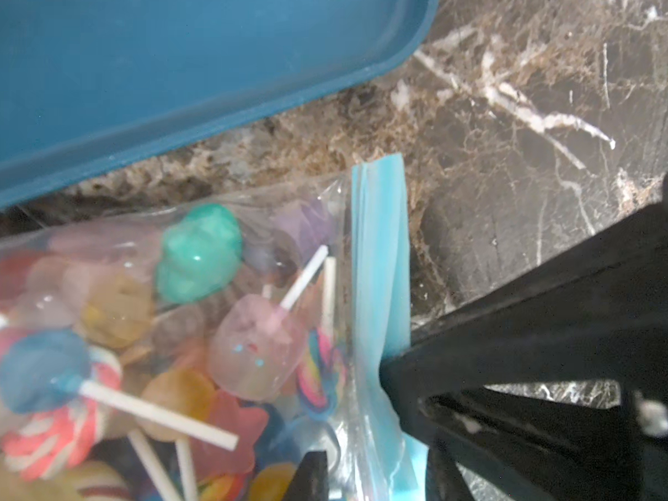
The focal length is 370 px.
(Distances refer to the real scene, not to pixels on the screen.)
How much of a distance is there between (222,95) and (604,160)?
0.167 m

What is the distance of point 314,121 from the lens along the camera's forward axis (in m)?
0.116

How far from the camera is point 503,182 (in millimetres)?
142

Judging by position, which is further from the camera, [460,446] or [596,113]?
[596,113]

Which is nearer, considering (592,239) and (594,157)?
(592,239)

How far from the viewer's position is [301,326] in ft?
0.320

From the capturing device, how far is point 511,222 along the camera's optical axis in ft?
0.474

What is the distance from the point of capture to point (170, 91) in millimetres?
99

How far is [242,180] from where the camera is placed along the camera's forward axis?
4.32 inches

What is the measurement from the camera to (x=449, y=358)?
0.081m

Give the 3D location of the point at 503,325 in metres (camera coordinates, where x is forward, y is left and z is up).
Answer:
(0.074, -0.036, -0.015)

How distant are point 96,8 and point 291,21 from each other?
0.046 meters

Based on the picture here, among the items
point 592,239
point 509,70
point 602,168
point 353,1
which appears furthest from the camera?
point 602,168

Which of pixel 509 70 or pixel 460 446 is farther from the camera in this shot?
pixel 509 70

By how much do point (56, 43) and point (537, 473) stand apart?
0.463 feet

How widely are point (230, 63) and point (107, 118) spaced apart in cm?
3.2

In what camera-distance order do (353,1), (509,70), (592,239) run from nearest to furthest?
(592,239), (353,1), (509,70)

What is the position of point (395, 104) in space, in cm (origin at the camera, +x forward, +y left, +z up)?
(12.5, -2.1, 4.6)

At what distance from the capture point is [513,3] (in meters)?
0.141

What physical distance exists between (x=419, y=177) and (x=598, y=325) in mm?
83

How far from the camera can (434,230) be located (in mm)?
132

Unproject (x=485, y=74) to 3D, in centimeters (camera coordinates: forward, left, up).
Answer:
(13.8, -5.8, 6.3)

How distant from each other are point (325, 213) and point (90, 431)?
7.1 cm
